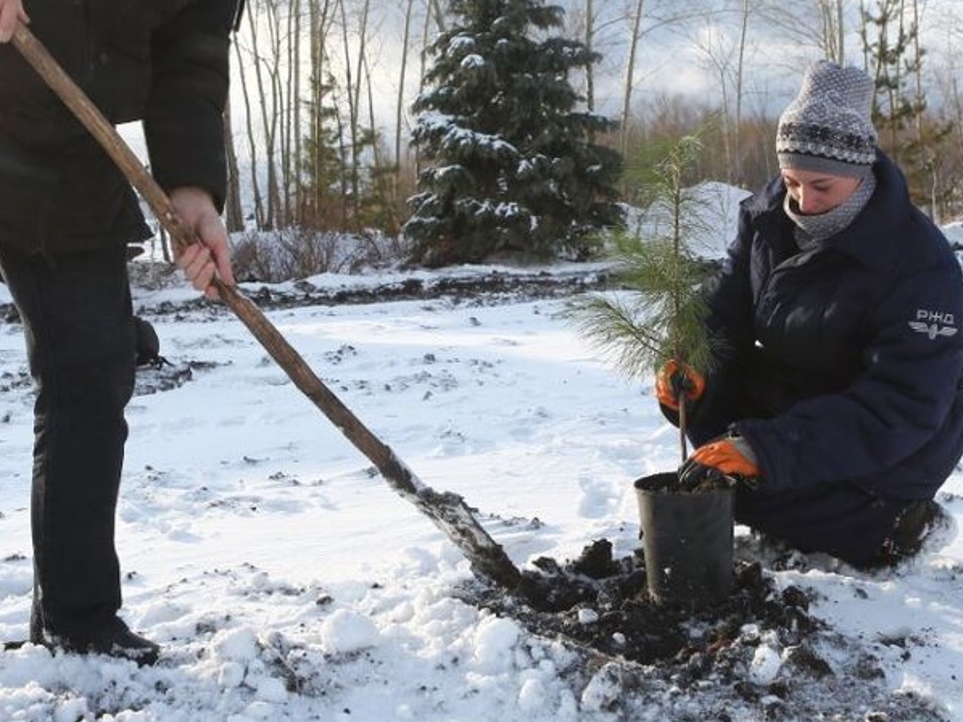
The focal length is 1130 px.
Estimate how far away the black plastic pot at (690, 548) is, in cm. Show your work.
Opposite edges: (675, 472), (676, 608)
Real span: about 26.9 cm
Span in the image = sqrt((676 - 675)^2 + (608 - 472)^2) = 136 px
Depth = focal length * real span / span in the image = 1130 * 26.9 / 136 = 223.5 cm
